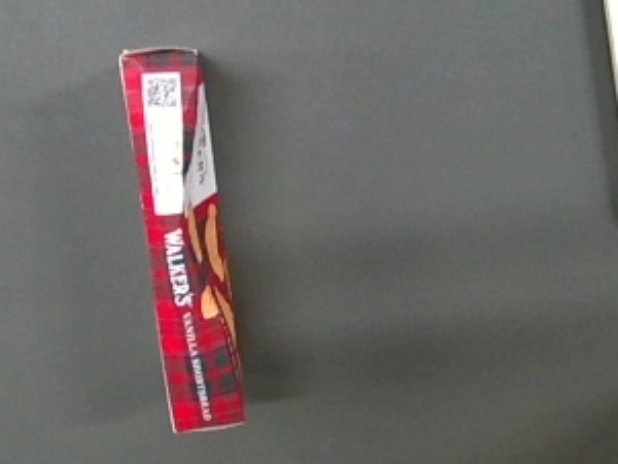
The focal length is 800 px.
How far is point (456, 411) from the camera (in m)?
0.554
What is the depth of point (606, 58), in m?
0.504
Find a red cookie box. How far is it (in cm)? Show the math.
Pixel: (189, 239)
Endpoints: (159, 50), (212, 428)
Span in the image = sqrt((212 - 159)^2 + (428 - 50)^2) = 382 px
Physical span ≈ 20.7 cm
Depth = focal length * physical span / span in the image = 800 * 20.7 / 382 = 43.4 cm
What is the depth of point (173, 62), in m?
0.409
